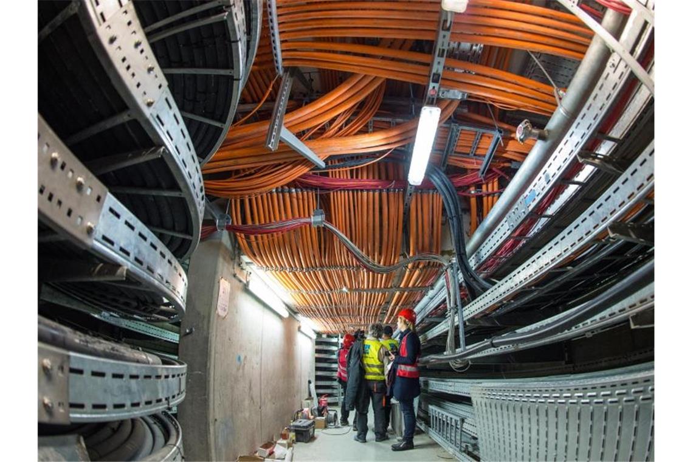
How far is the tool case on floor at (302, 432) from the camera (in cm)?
457.0
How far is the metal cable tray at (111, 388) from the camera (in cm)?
74.8
